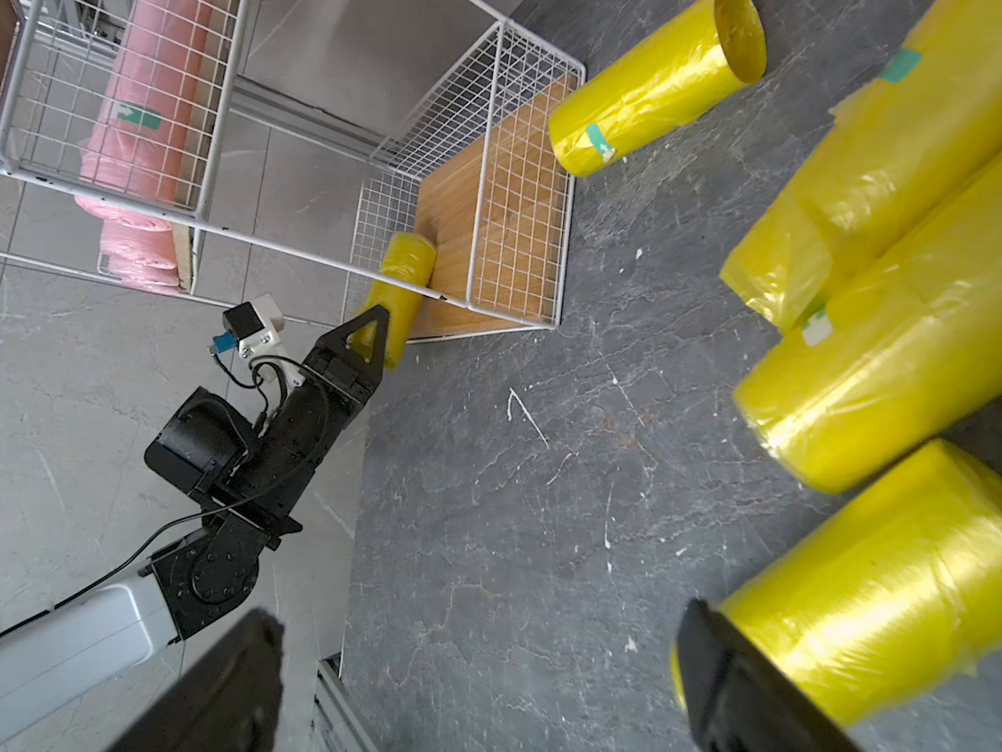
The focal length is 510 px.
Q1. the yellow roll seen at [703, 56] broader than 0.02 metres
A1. yep

